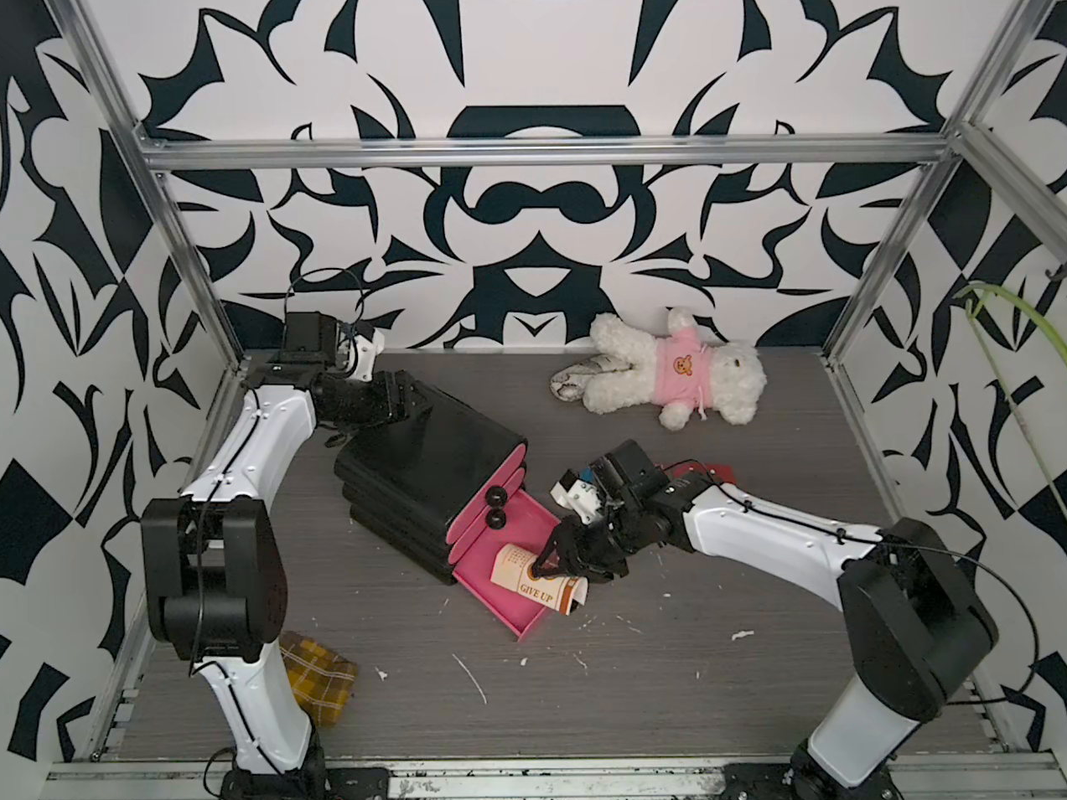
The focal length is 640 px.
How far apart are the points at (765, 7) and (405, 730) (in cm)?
104.0
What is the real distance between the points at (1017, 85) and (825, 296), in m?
0.410
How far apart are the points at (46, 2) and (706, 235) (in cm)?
97.4
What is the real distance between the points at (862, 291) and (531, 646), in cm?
85.9
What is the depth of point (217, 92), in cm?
88.5
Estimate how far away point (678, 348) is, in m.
1.111
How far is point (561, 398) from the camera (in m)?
1.133
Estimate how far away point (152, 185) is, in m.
0.964
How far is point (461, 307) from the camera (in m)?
1.195
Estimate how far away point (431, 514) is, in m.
0.808
